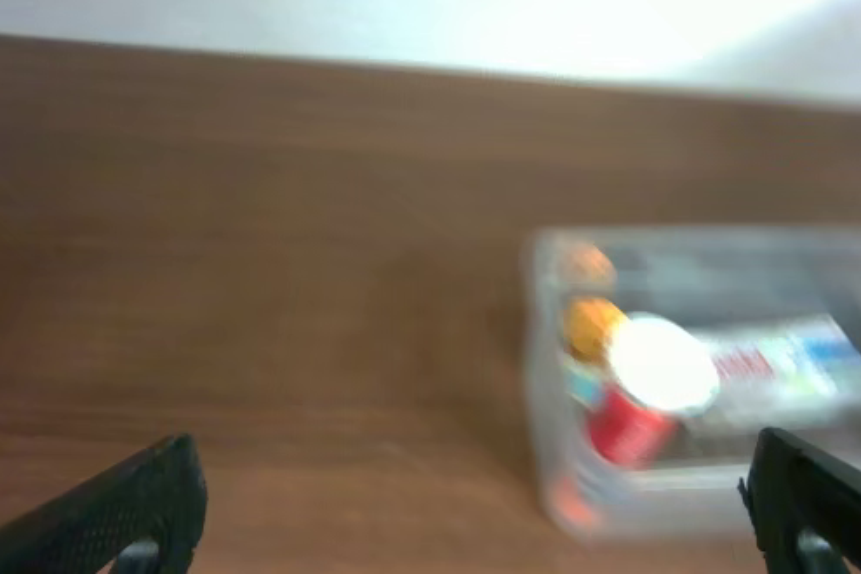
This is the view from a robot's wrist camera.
Rotating the image by a full turn, which half holds the white cap at (663, 371), left or right? -> right
Does the right side of the frame lie nearer to the container at (710, 277) than the left side does? -> yes
From the viewpoint of someone looking out from the camera, is the white cap at (663, 371) on their right or left? -> right
